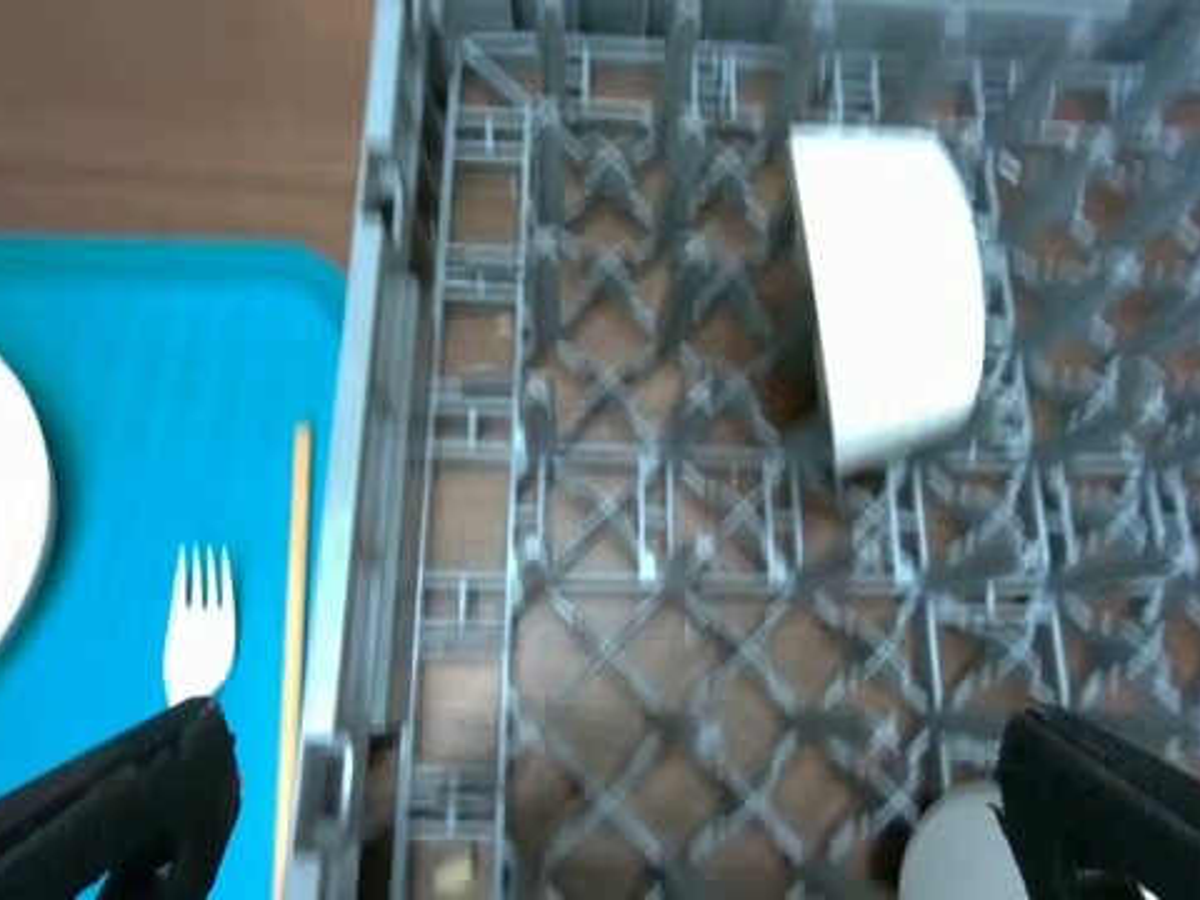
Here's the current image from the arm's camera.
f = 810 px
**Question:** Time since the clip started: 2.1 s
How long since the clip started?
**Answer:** It has been 2.1 s since the clip started.

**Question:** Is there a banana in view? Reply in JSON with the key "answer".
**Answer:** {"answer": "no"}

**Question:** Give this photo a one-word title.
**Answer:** Dishrack

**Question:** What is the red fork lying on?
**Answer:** The fork is white; it's on a blue tray.

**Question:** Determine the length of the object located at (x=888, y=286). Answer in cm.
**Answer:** 10.1 cm

